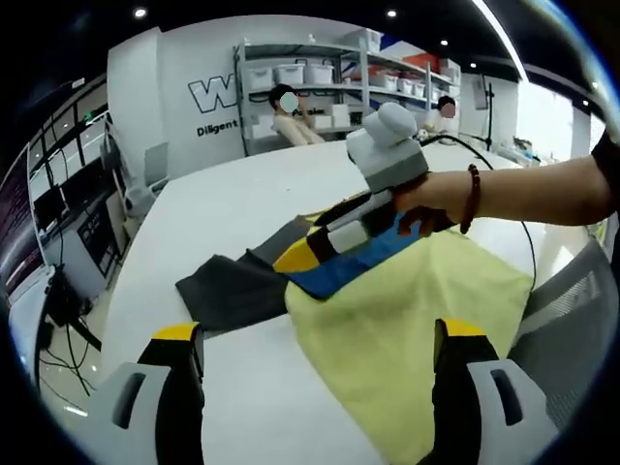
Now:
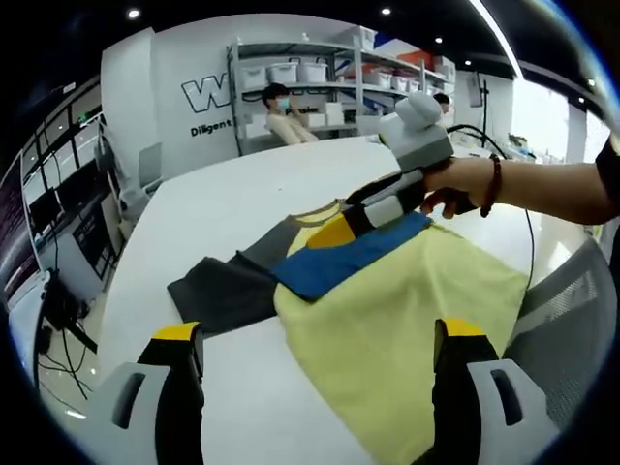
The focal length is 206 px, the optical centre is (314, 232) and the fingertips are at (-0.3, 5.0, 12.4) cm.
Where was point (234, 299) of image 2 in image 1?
[244, 297]
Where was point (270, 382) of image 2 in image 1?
[280, 379]
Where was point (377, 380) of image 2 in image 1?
[386, 377]
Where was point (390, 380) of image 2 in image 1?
[399, 377]
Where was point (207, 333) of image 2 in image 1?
[217, 331]
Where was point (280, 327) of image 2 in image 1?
[290, 325]
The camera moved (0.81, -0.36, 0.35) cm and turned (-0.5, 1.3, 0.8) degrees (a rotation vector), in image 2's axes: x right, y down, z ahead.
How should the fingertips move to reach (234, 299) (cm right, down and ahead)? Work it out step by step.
Same point in image 1: (244, 297)
Lens distortion: small
With the camera's turn undone = (244, 297) rotated by (0.5, -1.3, -0.8) degrees = (240, 297)
Parallax in x = 240 − 234 = 6 px, too small to triangulate
Estimated depth ≈ 25.4 cm
Right of the camera ≈ -10.9 cm
Down from the camera ≈ 9.1 cm
Offset = (right, down, depth) − fingertips = (-10.9, 9.1, 25.4) − (-0.3, 5.0, 12.4) = (-10.6, 4.1, 13.0) cm
Would closing now pinch that exact spot? no
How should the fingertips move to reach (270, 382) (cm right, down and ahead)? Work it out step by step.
Same point in image 1: (280, 379)
Lens distortion: too large to triangulate
Estimated depth ≈ 16.7 cm
Right of the camera ≈ -4.5 cm
Down from the camera ≈ 15.4 cm
Offset = (right, down, depth) − fingertips = (-4.5, 15.4, 16.7) − (-0.3, 5.0, 12.4) = (-4.2, 10.4, 4.3) cm
Would closing now pinch that exact spot? no
